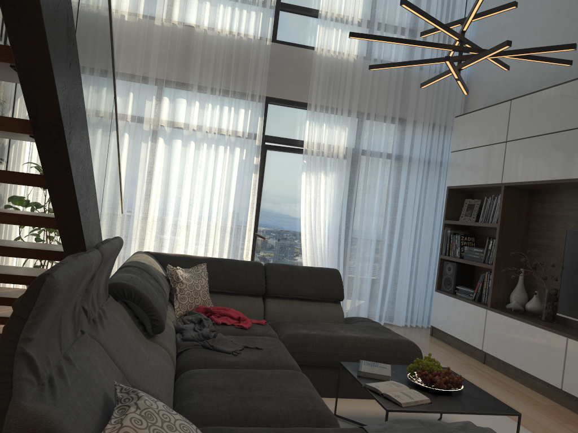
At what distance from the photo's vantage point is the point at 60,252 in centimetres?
243

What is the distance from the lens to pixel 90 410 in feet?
4.23

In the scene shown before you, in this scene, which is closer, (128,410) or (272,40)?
(128,410)

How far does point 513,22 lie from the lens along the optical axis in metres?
5.34

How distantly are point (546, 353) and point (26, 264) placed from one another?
483 centimetres

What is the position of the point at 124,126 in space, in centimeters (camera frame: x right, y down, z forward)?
(-173, -95, 526)

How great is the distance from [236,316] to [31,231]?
2.64 meters

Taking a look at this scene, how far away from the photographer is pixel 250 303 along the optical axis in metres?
3.83

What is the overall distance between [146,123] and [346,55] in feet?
7.70

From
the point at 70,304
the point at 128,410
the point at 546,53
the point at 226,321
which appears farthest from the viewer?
the point at 546,53

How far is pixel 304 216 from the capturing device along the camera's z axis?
18.4 feet

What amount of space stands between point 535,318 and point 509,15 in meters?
3.26

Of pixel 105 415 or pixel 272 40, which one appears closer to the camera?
pixel 105 415

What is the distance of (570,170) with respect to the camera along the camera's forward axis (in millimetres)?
3837

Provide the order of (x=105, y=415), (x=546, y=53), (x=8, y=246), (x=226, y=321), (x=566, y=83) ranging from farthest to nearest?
(x=546, y=53), (x=566, y=83), (x=226, y=321), (x=8, y=246), (x=105, y=415)

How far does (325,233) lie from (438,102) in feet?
6.91

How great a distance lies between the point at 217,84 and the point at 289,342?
10.6ft

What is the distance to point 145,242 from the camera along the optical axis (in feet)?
17.5

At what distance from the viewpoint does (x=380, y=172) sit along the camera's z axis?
5827mm

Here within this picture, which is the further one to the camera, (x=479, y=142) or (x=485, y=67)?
(x=485, y=67)

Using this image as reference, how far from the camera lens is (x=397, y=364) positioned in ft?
10.9

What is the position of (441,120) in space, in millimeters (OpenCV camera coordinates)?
(1826, -1151, 5986)

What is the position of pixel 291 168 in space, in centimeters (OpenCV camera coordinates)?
(3, -58, 603)
